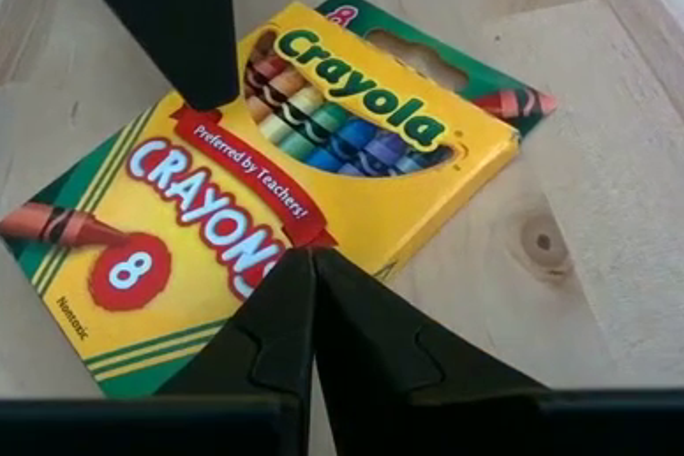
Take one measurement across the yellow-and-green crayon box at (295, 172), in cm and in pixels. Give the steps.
Actual span ≈ 8.8 cm
Opposite edges: (70, 338), (425, 77)
Span in pixels = √((425 − 70)² + (338 − 77)²) = 441 px
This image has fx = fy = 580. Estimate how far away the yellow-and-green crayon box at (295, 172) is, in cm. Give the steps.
Distance from the camera = focal length × actual span / span in pixels = 580 × 8.8 / 441 = 11.6 cm
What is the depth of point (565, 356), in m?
0.09
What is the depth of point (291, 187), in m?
0.11
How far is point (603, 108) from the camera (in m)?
0.11
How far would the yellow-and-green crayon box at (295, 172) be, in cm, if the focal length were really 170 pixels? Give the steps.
Distance from the camera = focal length × actual span / span in pixels = 170 × 8.8 / 441 = 3.4 cm
